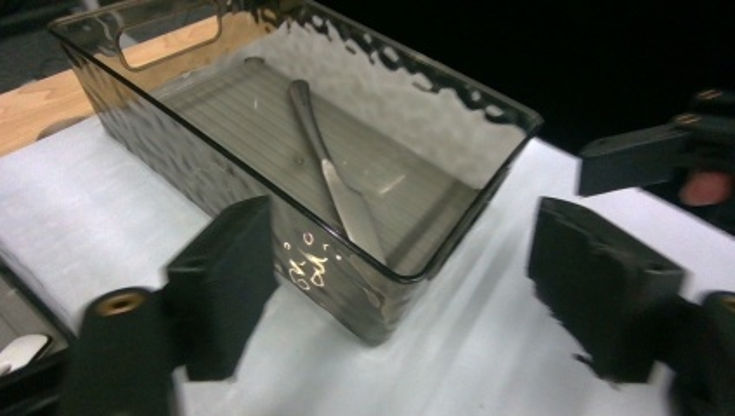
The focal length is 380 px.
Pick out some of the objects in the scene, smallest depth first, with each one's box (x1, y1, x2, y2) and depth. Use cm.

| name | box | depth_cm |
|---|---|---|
| butter knife | [288, 80, 385, 263] | 26.1 |
| transparent gray plastic bin | [50, 0, 541, 343] | 31.5 |

